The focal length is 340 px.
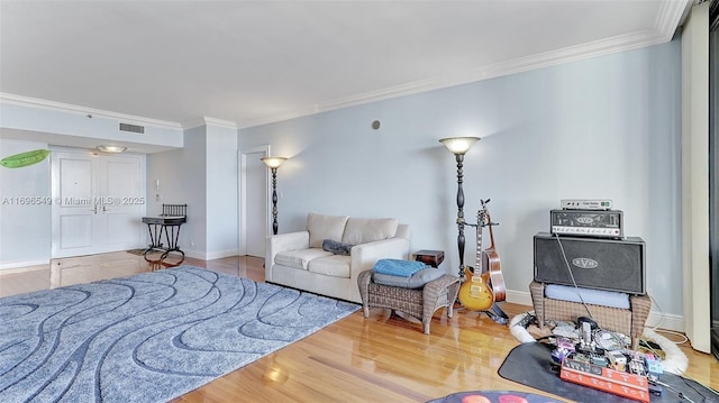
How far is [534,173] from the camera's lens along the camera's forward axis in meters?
3.34

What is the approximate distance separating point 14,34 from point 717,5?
515 cm

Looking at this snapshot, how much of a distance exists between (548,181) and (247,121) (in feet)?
15.8

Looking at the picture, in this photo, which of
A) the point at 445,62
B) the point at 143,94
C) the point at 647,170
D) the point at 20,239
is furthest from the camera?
the point at 20,239

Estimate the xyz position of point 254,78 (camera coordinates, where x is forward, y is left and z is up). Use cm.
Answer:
(387, 119, 140)

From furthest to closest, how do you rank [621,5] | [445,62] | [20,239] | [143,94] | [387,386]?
[20,239]
[143,94]
[445,62]
[621,5]
[387,386]

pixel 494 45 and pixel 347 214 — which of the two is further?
pixel 347 214

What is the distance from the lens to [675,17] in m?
2.46

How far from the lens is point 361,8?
2.45 m

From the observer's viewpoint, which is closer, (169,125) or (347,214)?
(347,214)

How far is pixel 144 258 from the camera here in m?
6.11

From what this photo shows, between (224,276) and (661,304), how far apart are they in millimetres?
4647

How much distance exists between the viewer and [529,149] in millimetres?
3369

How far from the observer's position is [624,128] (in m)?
2.95

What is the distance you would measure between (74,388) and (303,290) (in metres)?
2.15

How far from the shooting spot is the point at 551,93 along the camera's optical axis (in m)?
3.27

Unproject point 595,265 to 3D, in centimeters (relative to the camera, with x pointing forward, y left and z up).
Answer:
(256, -177, -48)

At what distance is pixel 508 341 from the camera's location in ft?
8.43

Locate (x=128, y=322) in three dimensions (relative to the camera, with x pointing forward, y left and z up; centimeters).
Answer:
(291, 196, -103)

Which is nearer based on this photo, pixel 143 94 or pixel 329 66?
pixel 329 66

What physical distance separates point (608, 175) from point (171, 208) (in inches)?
274

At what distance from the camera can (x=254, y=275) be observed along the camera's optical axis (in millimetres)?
4688

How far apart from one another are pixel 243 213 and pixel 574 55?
17.9 feet
